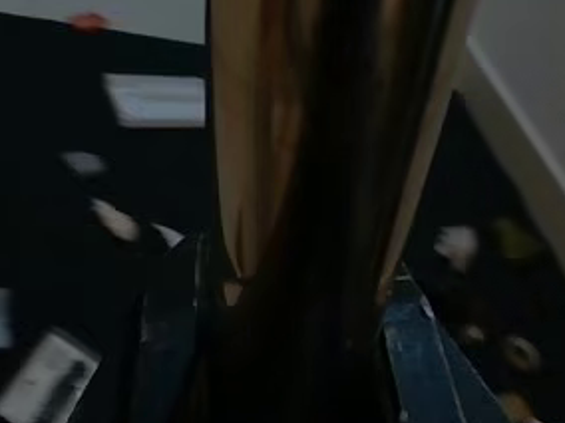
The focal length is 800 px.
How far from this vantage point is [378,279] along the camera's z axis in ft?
0.225

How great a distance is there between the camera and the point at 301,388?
0.242ft

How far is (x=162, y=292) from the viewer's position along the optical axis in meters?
0.080

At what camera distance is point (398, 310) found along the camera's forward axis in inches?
3.14

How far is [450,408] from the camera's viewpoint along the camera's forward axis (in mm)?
72

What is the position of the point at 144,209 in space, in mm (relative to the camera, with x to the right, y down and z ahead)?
(-173, -3, 978)

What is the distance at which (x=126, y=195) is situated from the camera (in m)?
0.979

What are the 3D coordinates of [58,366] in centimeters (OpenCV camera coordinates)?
(-22.5, 15.5, 78.9)

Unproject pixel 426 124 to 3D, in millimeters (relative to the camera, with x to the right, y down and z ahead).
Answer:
(11, -7, 63)

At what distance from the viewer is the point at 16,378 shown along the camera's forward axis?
76.3 cm

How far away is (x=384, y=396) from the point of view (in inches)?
2.91

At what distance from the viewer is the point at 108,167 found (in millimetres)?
997
